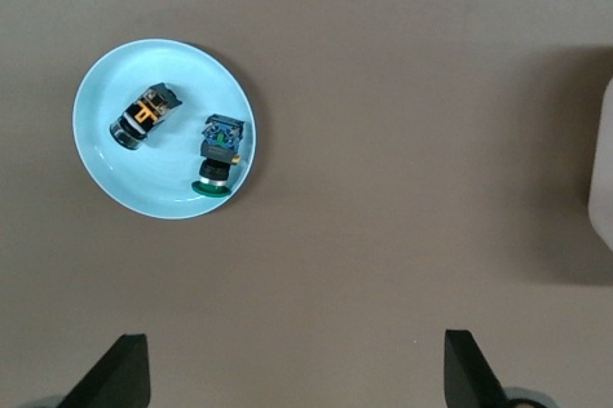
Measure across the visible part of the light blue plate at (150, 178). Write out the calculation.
Physical size ≈ 18.1 cm
Opposite edges: (103, 189), (224, 69)
Size in the image = √((224 - 103)² + (189 - 69)²) = 170 px
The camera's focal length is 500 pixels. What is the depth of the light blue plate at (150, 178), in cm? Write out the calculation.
Distance from the camera = focal length · physical size / size in the image = 500 · 18.1 / 170 = 53.2 cm
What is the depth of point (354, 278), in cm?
55.3
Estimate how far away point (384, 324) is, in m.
0.568
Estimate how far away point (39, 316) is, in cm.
58.3
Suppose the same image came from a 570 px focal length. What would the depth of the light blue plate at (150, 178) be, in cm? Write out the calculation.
Distance from the camera = focal length · physical size / size in the image = 570 · 18.1 / 170 = 60.7 cm
